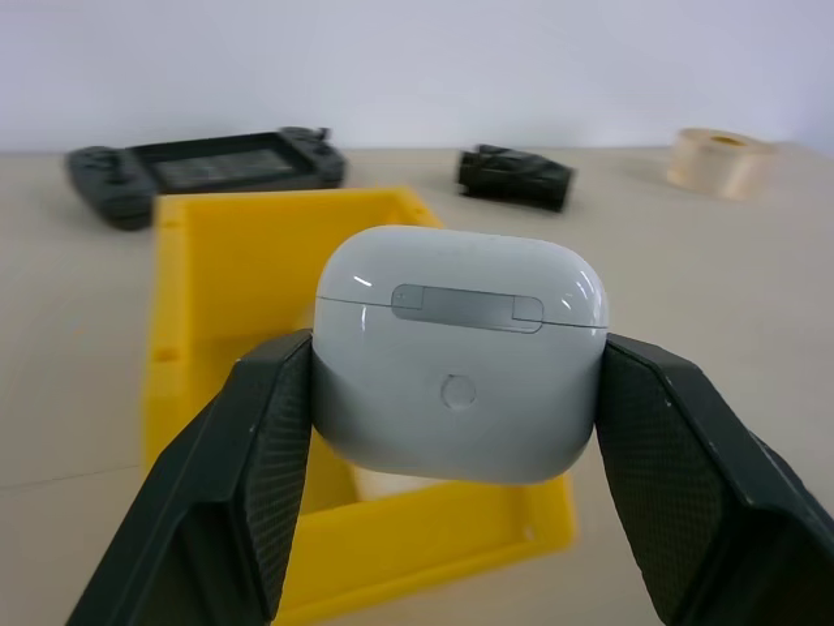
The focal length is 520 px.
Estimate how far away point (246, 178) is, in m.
0.462
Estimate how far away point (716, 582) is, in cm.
6.1
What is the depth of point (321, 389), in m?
0.092
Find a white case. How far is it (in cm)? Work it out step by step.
Location: (460, 348)
Edge pixels: (313, 341), (598, 370)
Size in pixels = sqrt((598 - 313)^2 + (370 - 341)^2) = 286 px
Actual size ≈ 5.0 cm
Depth = focal length * actual size / size in pixels = 520 * 5.0 / 286 = 9.1 cm
